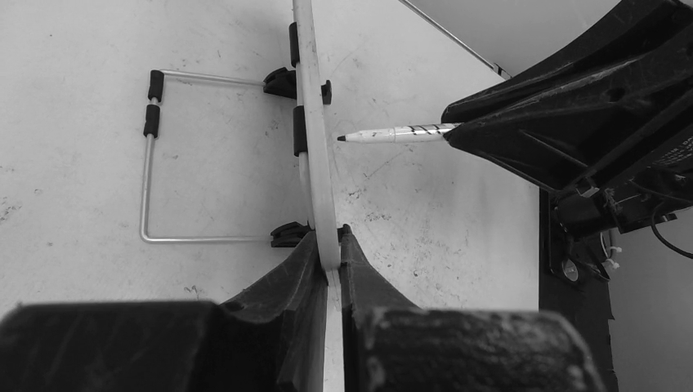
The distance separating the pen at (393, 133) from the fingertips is 0.086 metres.
